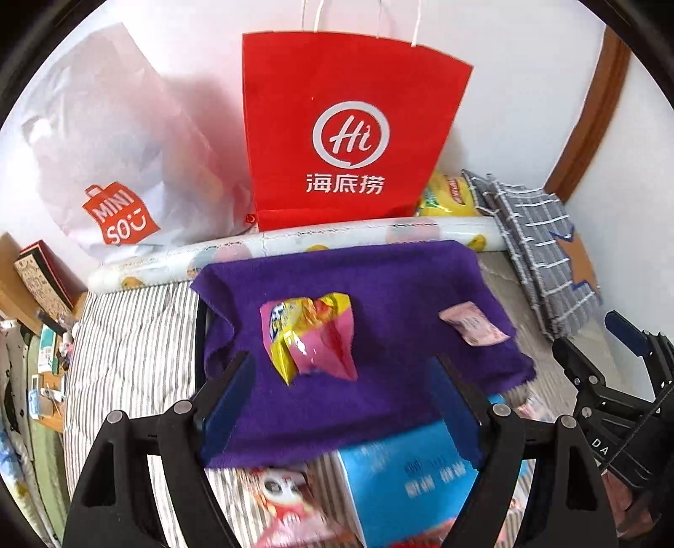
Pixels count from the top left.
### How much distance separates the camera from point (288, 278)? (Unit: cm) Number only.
29.7

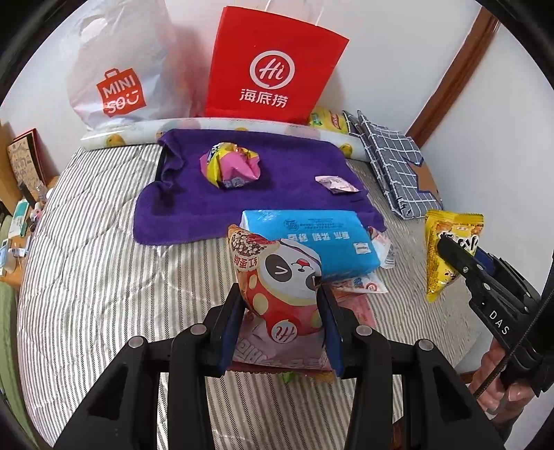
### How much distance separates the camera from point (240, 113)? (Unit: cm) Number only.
38.3

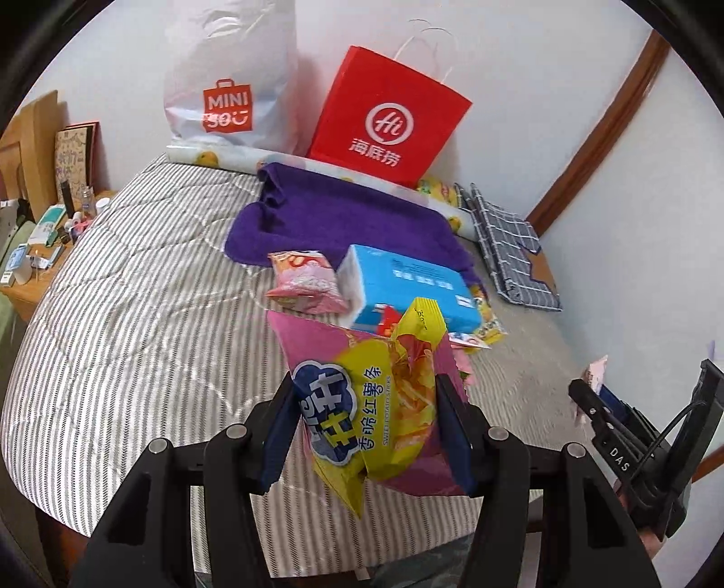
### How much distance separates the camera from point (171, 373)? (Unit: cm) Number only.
18.0

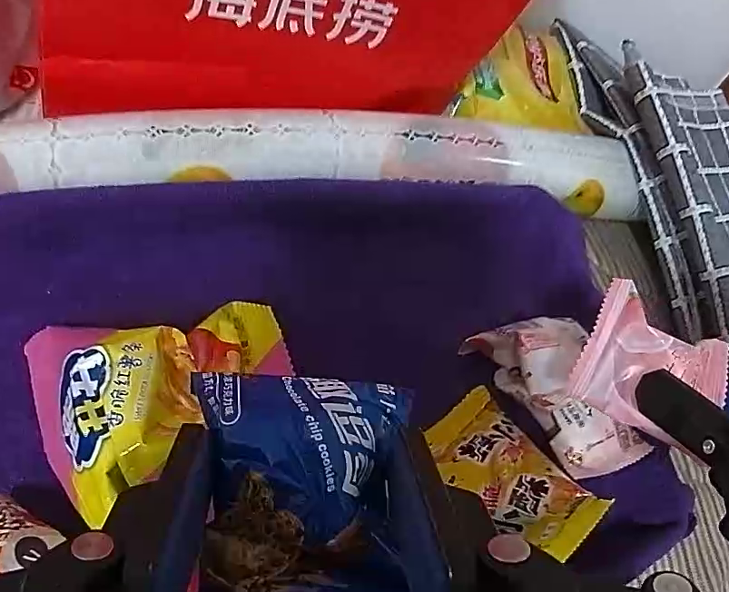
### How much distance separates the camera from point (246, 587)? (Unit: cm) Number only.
10.1

